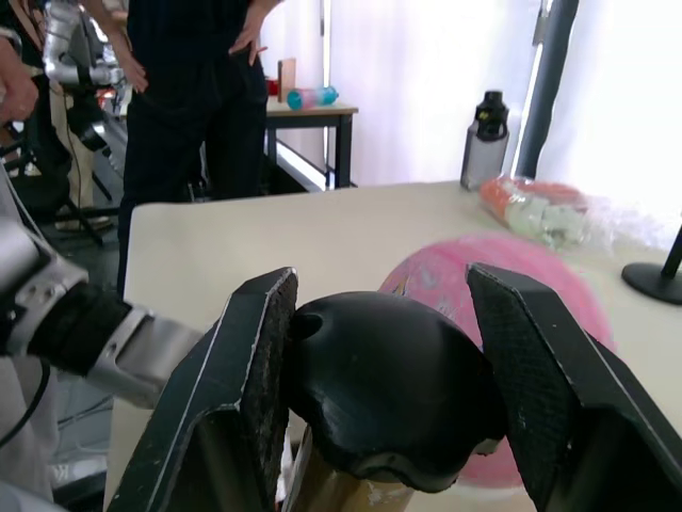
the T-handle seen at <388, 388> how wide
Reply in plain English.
roughly 0.041 metres

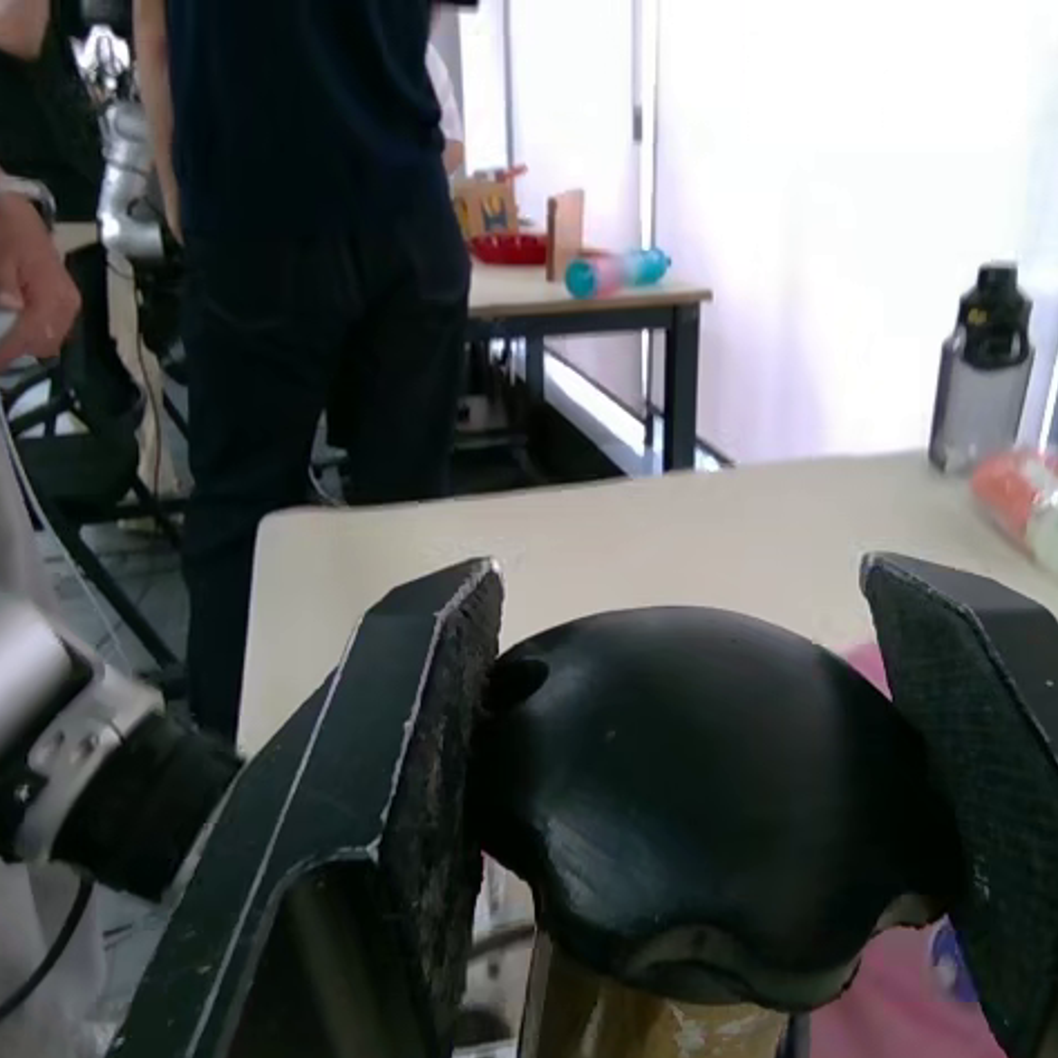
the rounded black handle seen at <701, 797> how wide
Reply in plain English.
roughly 0.042 metres

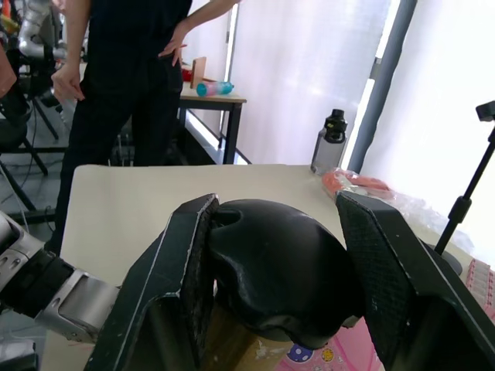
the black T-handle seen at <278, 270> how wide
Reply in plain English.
roughly 0.044 metres

